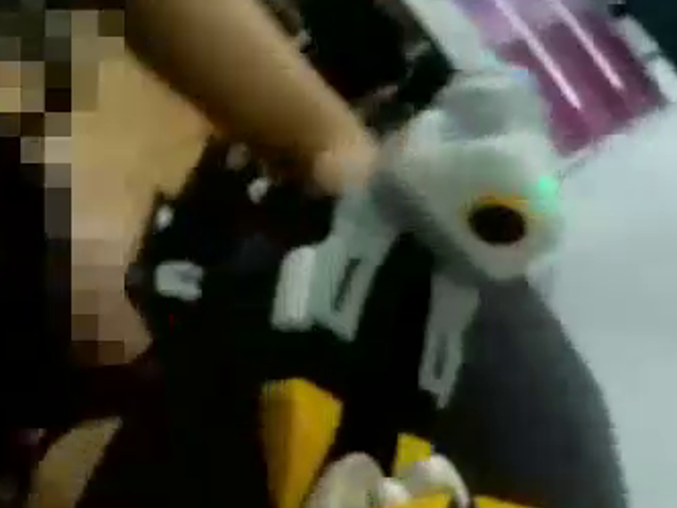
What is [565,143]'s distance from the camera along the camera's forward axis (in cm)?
56.3

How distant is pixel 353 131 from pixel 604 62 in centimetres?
53.3

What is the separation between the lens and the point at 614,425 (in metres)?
0.638

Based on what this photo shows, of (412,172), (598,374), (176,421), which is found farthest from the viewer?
(598,374)

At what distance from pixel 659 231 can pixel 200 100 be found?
109.4cm

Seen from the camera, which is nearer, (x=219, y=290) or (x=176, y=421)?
(x=176, y=421)

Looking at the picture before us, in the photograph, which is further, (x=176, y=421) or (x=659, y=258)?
(x=659, y=258)

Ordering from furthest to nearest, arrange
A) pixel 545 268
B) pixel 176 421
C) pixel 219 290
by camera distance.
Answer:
1. pixel 545 268
2. pixel 219 290
3. pixel 176 421

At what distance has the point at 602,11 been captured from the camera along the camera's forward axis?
537mm

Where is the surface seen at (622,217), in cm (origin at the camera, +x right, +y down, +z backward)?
(79.3, -12.4, -103.4)

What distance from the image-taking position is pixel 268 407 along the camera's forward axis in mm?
145

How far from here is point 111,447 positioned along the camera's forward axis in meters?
0.120

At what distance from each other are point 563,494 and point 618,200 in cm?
107.4

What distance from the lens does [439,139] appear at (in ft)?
0.531

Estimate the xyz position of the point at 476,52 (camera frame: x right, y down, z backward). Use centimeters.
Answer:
(18.6, -30.9, -57.7)

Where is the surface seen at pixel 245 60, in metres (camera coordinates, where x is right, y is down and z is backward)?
(-0.059, -0.110, -0.229)

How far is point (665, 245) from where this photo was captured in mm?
832

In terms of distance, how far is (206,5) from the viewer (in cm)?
21.5

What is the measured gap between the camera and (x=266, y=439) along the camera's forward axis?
5.62 inches

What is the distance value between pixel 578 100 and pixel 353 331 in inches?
23.27

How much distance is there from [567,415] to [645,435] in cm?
30.6

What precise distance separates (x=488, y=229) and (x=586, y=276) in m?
1.013
